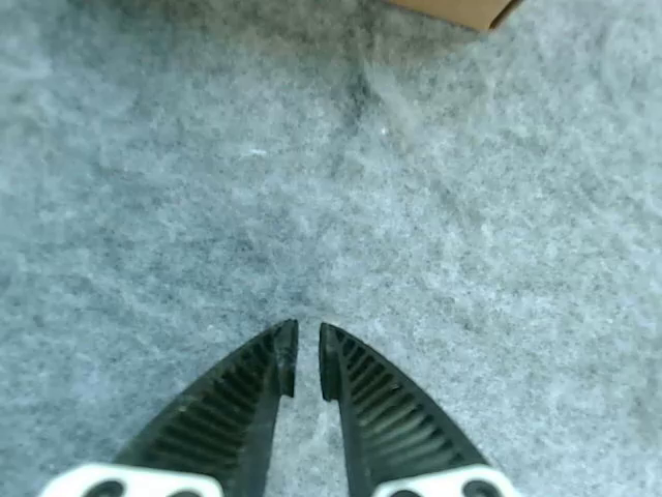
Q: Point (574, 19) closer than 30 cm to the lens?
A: Yes.
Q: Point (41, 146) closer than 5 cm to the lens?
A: No.
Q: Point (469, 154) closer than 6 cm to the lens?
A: No.
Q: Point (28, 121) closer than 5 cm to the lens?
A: No.
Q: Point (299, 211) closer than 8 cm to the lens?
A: No.
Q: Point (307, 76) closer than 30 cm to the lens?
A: Yes.
